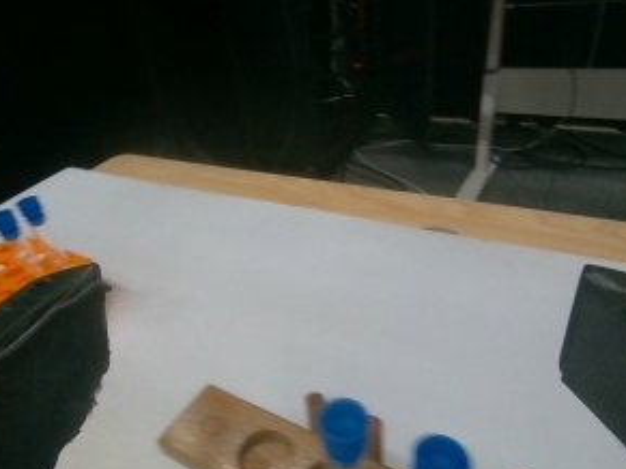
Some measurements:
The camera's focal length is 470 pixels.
depth to the blue cap at pixel (345, 416) (meters) = 0.149
camera-to-wooden stand at pixel (252, 452) distance (meters) = 0.191
estimated width of the blue cap at pixel (345, 416) (meters) = 0.013
length estimate for the blue cap at pixel (345, 416) (meters) = 0.020
